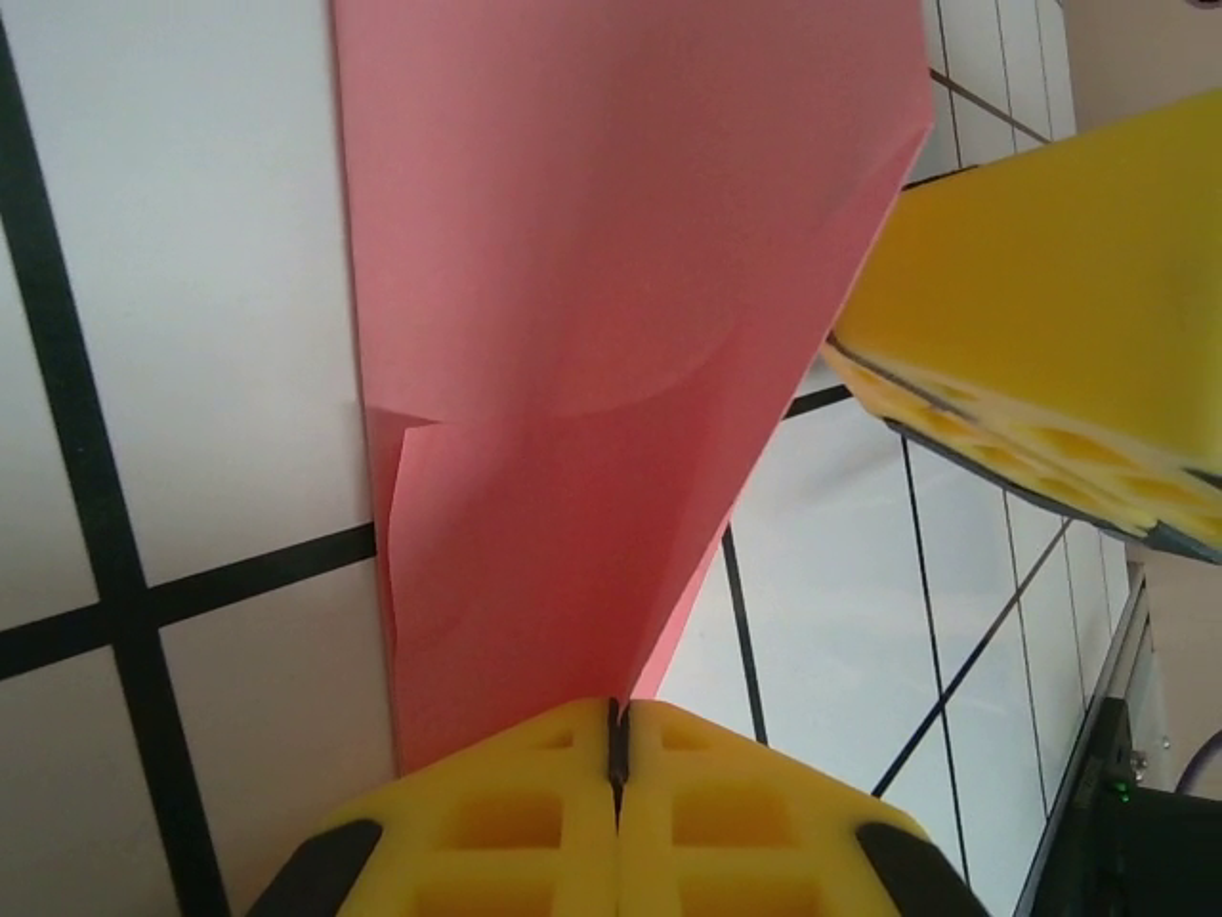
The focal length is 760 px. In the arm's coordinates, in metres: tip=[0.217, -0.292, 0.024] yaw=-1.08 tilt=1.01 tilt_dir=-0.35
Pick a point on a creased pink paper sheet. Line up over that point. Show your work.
Creased pink paper sheet: at (524, 272)
Going straight down, the gripper lands at: (545, 724)
Error right in the picture ~ -0.008 m
Error up in the picture ~ 0.061 m
Picture right, in the arm's axes = (cos(yaw), sin(yaw)) = (cos(-1.08), sin(-1.08)) = (0.471, -0.882)
Picture up, in the arm's axes = (-sin(yaw), cos(yaw)) = (0.882, 0.471)
Move = error right * picture right + error up * picture up = -0.008 * (0.471, -0.882) + 0.061 * (0.882, 0.471) = (0.050, 0.036) m
New position = tip + move = (0.217, -0.292) + (0.050, 0.036) = (0.267, -0.256) m
Distance to move = sqrt(0.050**2 + 0.036**2) = 0.062 m
Lined up to begin with (within 0.02 m)? 0.062 >= 0.02, so no
